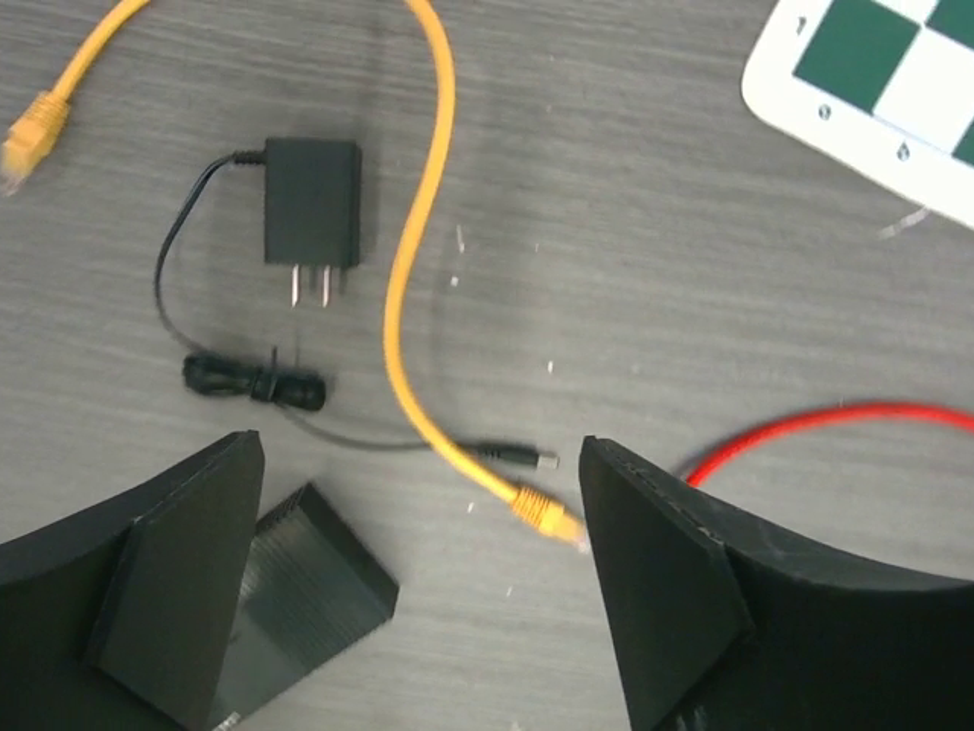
Operator: Robot self-check: advance 20 in in gripper direction; still short of the yellow plug at (34,133)?
Robot: no
Operator: Which way is the yellow plug at (34,133), left or right of the gripper jaws?
Robot: left
